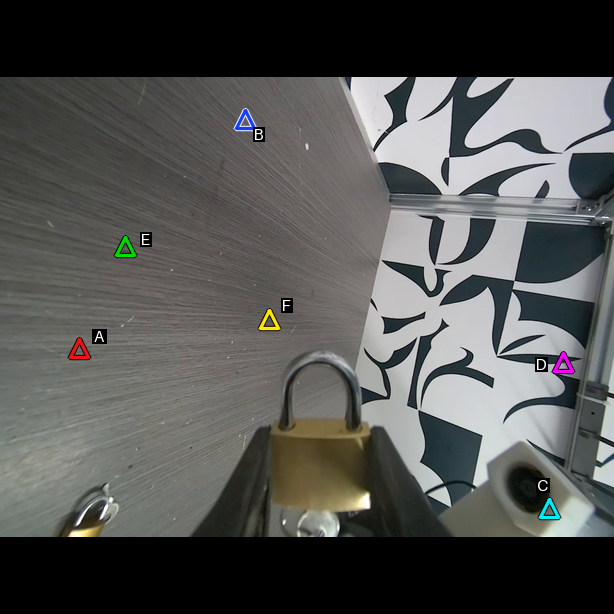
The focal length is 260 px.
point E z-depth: 6.4 inches.
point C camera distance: 5.0 inches.
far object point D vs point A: Point D.
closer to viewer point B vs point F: Point B.
